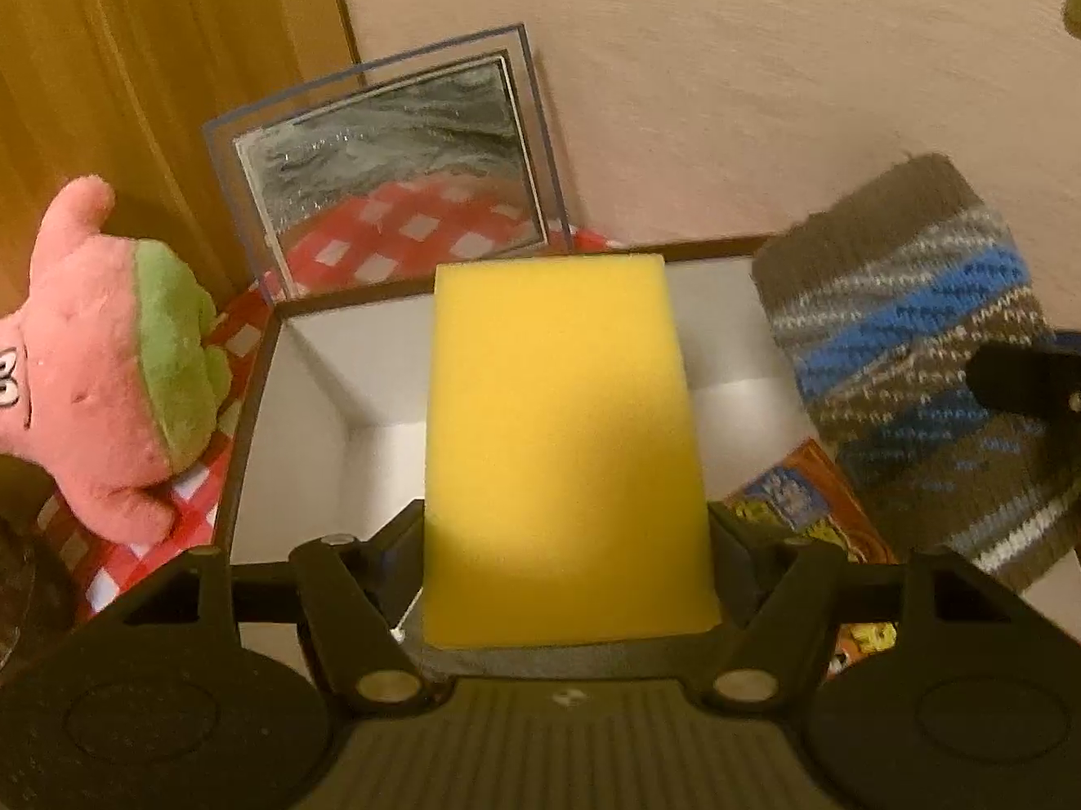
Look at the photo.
Prompt: Would the pink star plush toy have to move leftward in the picture to reach its centre? Return JSON.
Response: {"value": "no"}

Prompt: If the arm swaps the places of the colourful packet @ (x=807, y=507) and the yellow sponge, which way does the yellow sponge travel in the image, right or left? Return JSON.
Response: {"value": "right"}

Prompt: Which would a vertical shutter slit moving right-to-left across the frame expose last, the yellow sponge or the colourful packet @ (x=807, y=507)? Return JSON.
Response: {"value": "the yellow sponge"}

Prompt: Measuring sideways from the pink star plush toy, which edge of the frame, left or right, could a ruler reach only in the longest distance? Return JSON.
Response: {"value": "right"}

Prompt: Is the left half of the image free of the part of the open white box @ (x=301, y=416)? Return JSON.
Response: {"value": "no"}

Prompt: Would the camera flash's light be weaker by the time it reached the pink star plush toy than at the yellow sponge? Return JSON.
Response: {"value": "yes"}

